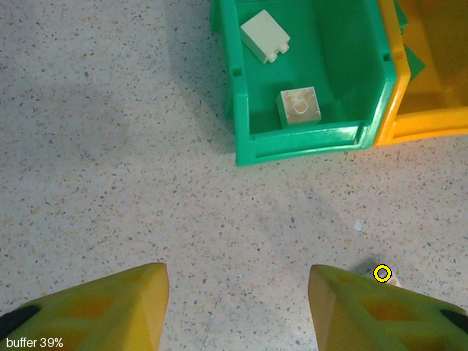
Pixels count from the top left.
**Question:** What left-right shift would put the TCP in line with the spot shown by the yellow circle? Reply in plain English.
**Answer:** Looks like 0.125 meters right.

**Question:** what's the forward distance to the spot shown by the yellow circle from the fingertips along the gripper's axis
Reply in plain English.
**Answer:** Approximately 0.113 meters.

